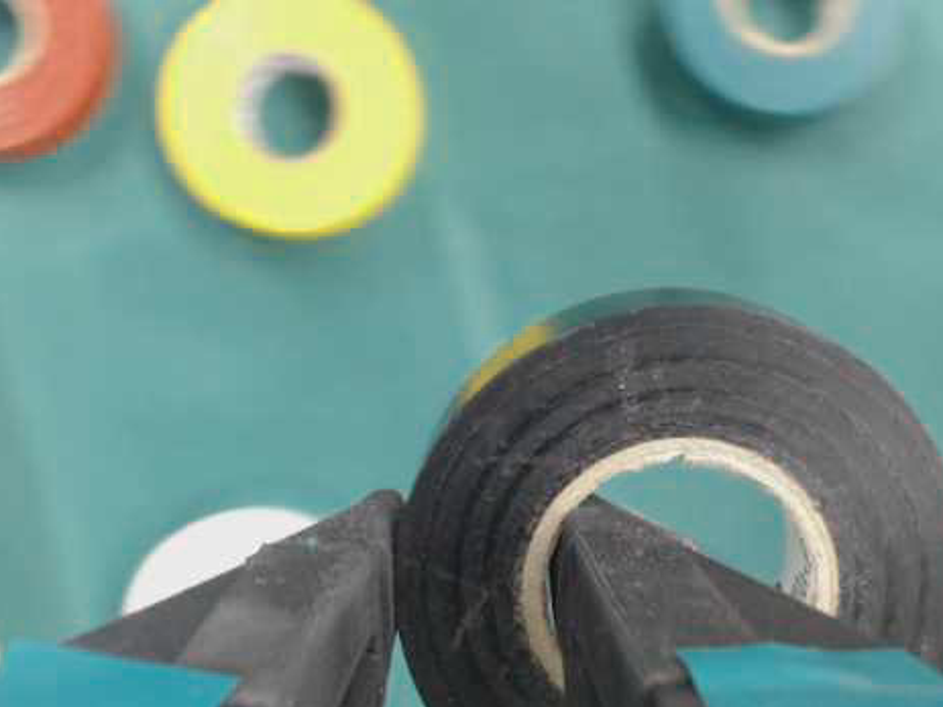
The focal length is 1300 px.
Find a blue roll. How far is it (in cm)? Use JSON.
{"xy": [813, 72], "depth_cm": 38.7}
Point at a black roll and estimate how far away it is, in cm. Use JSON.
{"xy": [640, 375], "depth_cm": 14.2}
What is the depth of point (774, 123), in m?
0.404
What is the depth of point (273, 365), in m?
0.413
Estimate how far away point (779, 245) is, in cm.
40.7
